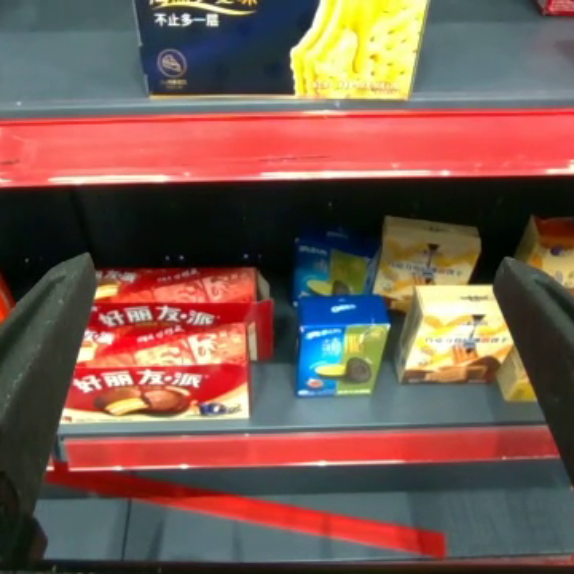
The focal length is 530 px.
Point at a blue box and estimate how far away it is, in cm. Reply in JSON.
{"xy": [345, 321], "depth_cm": 56.9}
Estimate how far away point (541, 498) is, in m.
0.941
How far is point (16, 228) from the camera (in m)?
0.731
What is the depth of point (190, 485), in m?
0.947
